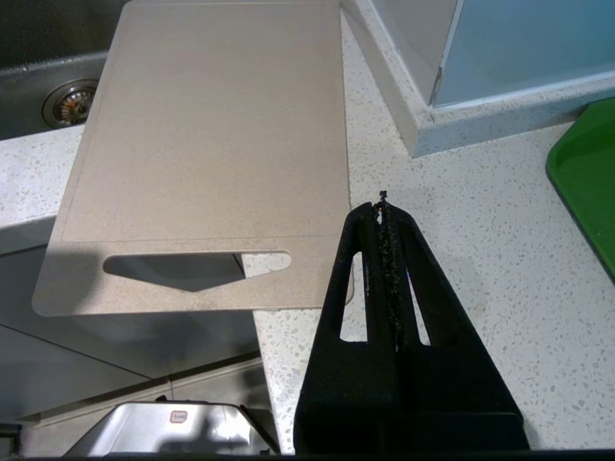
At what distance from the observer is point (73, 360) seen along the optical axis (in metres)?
0.713

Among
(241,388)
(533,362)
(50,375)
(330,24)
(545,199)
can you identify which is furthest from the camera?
(241,388)

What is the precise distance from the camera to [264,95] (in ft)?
1.376

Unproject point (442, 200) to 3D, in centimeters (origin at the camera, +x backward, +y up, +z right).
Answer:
(-35.7, 2.6, 11.8)

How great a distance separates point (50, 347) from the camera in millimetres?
638

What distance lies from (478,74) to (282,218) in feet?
0.653

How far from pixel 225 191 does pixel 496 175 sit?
0.243 metres

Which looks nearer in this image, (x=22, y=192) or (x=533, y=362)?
(x=533, y=362)

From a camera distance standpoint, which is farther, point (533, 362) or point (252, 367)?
point (252, 367)

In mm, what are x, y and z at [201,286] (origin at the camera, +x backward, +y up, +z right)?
(-329, -44, -82)

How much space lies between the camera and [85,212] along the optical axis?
0.364 m

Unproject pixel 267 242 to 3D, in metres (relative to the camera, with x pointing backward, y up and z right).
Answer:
(-0.341, -0.010, -0.032)

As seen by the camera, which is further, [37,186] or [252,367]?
[252,367]

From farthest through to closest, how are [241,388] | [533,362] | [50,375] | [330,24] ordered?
[241,388], [50,375], [330,24], [533,362]

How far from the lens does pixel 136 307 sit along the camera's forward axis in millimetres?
314

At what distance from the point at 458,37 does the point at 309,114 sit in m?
0.158

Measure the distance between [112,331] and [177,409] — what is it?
0.792 ft

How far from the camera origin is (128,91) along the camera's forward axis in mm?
430

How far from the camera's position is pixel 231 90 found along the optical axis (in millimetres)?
424

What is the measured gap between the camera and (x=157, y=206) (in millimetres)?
363

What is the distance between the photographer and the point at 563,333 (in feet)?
0.975

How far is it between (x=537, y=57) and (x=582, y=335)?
8.79 inches

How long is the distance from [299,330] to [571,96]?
0.316m
